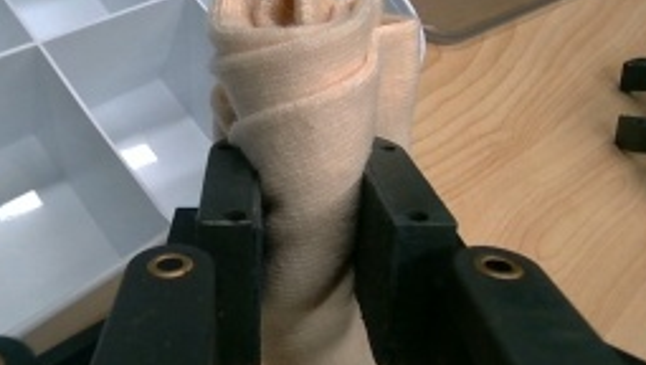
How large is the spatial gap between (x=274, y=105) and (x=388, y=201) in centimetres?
2.2

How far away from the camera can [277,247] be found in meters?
0.09

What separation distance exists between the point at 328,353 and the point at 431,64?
26.2 centimetres

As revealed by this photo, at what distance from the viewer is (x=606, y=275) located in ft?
1.02

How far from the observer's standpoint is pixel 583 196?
332 mm

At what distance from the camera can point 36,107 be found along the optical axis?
7.19 inches

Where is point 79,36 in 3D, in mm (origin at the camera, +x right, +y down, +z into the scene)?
(-80, -48, 170)

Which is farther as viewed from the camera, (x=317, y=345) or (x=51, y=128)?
(x=51, y=128)

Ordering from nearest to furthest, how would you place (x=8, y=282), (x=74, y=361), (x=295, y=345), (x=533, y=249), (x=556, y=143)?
1. (x=74, y=361)
2. (x=295, y=345)
3. (x=8, y=282)
4. (x=533, y=249)
5. (x=556, y=143)

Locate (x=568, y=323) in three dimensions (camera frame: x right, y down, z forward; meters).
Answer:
(0.026, 0.015, 0.063)

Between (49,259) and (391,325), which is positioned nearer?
(391,325)

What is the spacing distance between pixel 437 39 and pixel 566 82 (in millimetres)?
102

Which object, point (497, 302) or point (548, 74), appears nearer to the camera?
point (497, 302)

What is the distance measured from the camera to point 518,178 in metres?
0.32

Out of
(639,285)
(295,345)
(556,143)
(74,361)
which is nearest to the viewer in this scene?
(74,361)

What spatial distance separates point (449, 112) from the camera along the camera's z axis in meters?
0.32

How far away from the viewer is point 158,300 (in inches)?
2.43

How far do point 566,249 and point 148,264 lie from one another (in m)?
0.28

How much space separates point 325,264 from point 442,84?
0.828 feet

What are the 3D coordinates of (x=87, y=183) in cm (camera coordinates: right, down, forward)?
(-8.2, 0.1, 18.2)

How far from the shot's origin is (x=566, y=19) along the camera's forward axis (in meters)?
0.42

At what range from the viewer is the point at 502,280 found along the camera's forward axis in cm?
7.0

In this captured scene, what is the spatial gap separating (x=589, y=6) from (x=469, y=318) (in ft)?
1.47
